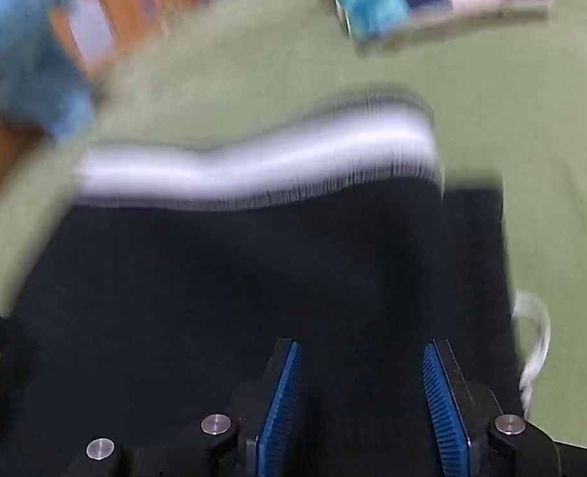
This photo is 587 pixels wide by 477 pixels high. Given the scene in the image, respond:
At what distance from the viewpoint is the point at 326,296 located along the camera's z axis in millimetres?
184

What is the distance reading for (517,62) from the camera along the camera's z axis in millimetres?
379

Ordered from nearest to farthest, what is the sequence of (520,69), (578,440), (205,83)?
(578,440)
(520,69)
(205,83)

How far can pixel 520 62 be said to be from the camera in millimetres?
377

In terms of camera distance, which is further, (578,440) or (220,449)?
(578,440)

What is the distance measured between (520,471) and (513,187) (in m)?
0.244

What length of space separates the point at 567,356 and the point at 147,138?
49.1cm

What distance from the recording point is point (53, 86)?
22.95 inches

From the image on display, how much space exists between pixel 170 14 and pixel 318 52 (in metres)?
0.728

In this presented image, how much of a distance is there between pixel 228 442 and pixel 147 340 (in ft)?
0.482

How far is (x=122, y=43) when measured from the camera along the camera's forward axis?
85.9 centimetres

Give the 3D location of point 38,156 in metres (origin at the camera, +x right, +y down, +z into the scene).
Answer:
(-0.463, -0.146, 0.588)

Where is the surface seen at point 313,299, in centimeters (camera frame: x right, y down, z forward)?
(0.9, 2.9, 18.6)

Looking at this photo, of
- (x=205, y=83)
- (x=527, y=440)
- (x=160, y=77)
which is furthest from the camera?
(x=160, y=77)

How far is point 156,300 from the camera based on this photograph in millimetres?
221

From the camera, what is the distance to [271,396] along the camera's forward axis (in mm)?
91

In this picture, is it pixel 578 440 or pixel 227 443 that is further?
pixel 578 440

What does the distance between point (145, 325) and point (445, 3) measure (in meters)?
0.522

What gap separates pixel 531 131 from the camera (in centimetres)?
29.0

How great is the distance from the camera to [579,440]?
5.22 inches

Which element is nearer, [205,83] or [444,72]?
[444,72]

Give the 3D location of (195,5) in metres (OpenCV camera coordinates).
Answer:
(-0.326, -0.698, 1.024)

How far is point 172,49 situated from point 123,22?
0.236 meters
